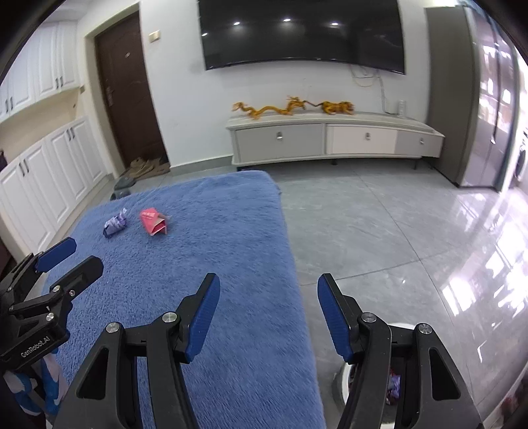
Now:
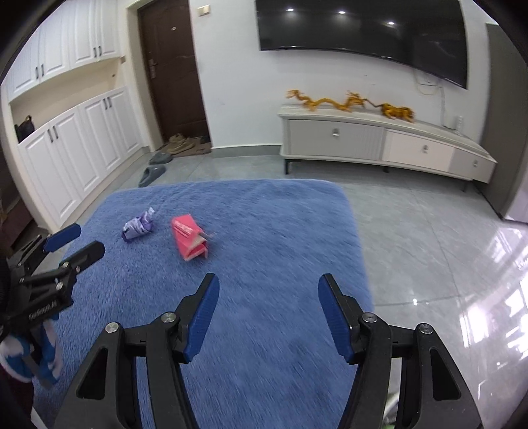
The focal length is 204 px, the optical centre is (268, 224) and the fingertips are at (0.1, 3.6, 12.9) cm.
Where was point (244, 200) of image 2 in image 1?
[191, 193]
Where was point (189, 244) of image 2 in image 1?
[152, 223]
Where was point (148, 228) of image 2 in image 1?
[123, 223]
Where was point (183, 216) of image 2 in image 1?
[148, 209]
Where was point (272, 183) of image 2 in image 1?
[212, 179]
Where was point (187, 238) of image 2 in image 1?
[151, 219]
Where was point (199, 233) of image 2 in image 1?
[159, 215]
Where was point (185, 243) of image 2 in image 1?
[150, 223]
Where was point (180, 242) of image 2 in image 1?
[147, 224]
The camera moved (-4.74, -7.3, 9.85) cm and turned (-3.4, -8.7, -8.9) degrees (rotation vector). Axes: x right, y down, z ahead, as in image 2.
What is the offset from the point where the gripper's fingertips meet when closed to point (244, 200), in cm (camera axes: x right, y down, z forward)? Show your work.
In image 1: (191, 193)
Lens distortion: too large to triangulate
Depth ~ 33.5 cm
Right of the camera ~ -4.1 cm
Down from the camera ~ -4.1 cm
From the fingertips = (right, down, depth) - fingertips = (-4.1, -4.1, 33.5) - (0.1, 3.6, 12.9) = (-4.2, -7.7, 20.6) cm
Between the fingers? no
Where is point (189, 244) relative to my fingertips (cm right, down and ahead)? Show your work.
In image 1: (152, 223)
Lens distortion: too large to triangulate
Depth ~ 23.9 cm
Right of the camera ~ -9.9 cm
Down from the camera ~ 2.4 cm
From the fingertips = (right, down, depth) - fingertips = (-9.9, 2.4, 23.9) - (0.1, 3.6, 12.9) = (-10.0, -1.2, 11.0) cm
Between the fingers? no
